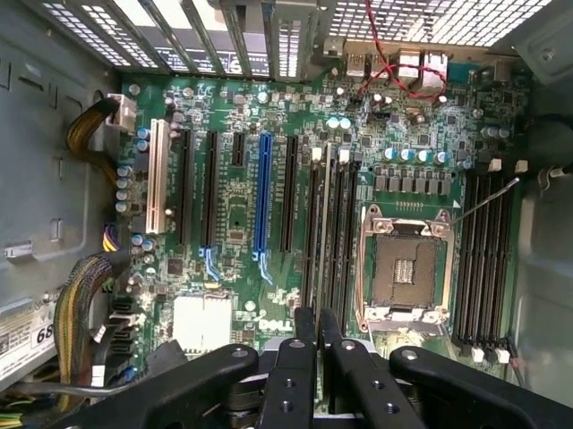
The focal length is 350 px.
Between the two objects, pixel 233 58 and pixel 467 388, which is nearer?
pixel 467 388

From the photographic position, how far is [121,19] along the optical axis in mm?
189

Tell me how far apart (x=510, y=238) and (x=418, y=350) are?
227 mm

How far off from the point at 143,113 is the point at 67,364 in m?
0.180

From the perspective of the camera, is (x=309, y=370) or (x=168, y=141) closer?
(x=309, y=370)

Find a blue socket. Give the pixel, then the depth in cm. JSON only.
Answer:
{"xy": [261, 206], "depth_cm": 26.8}

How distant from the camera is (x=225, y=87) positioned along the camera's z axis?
0.273 metres

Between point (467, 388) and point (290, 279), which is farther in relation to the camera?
point (290, 279)

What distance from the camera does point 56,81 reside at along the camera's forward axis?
0.682 feet

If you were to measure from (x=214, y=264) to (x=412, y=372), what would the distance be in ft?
0.668

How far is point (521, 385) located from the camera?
27.1 cm

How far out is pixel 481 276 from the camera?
0.282m

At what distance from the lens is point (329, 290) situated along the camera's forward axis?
27.9 centimetres

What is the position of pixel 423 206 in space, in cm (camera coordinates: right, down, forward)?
(10.9, -0.9, 27.9)

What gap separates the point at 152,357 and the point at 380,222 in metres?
0.184

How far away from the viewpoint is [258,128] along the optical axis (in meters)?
0.274

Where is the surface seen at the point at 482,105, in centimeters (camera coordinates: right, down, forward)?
(15.5, -8.9, 27.6)

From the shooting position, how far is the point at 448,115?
0.903ft
